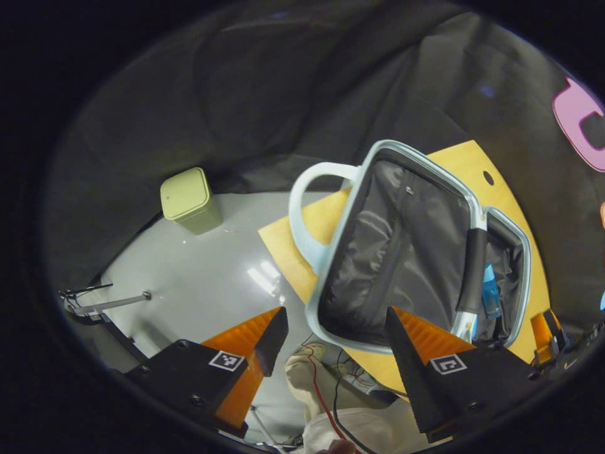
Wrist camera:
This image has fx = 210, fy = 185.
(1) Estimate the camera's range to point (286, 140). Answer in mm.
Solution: It's 685 mm away.
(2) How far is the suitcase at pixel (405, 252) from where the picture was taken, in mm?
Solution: It's 213 mm away.
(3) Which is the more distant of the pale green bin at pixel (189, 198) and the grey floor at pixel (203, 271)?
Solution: The grey floor is the farther one.
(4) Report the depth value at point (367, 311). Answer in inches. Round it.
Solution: 8 in.
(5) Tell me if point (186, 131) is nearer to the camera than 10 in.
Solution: no
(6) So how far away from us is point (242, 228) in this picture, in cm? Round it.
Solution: The depth is 90 cm.
